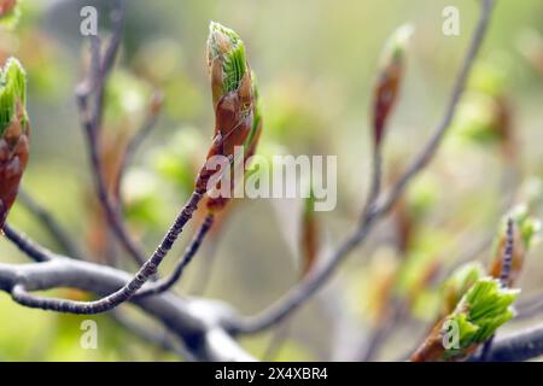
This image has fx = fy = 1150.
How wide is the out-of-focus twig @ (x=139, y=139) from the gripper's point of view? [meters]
My estimate is 0.002 m.
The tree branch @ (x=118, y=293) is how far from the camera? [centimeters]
Maybe 14.8 cm.
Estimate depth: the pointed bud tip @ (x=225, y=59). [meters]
Approximately 0.143 m.
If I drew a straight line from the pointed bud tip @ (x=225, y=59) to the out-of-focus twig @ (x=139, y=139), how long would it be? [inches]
About 3.0 in.
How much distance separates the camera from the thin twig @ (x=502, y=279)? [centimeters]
Roughly 16.9 cm.
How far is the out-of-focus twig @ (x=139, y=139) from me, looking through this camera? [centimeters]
I'd say 21.6 cm.
